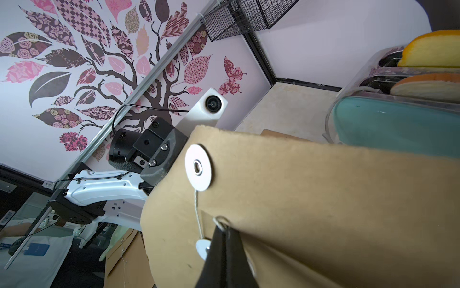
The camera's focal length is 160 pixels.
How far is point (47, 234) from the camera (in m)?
1.119
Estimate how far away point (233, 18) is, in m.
0.682
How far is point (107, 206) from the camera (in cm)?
42.0
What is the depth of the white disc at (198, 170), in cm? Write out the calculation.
Physical span ≈ 2.6 cm
Edge pixels: (194, 144), (202, 191)
Span in the image = √((202 - 194)² + (191 - 144)²) = 48 px
Depth = focal length · physical span / span in the image = 160 · 2.6 / 48 = 8.7 cm
